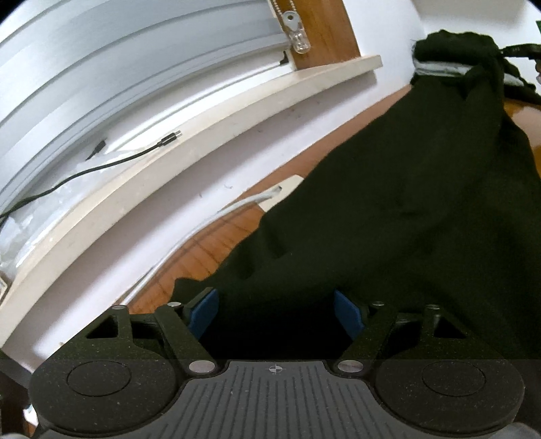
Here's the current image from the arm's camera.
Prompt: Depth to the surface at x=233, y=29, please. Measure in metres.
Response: 0.314m

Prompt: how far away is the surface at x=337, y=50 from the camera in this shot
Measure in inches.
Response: 14.2in

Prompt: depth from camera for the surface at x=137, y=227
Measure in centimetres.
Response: 26.0cm

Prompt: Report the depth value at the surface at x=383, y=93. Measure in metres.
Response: 0.496m

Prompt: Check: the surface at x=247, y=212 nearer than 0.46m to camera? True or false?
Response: true

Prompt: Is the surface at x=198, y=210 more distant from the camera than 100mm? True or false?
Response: true

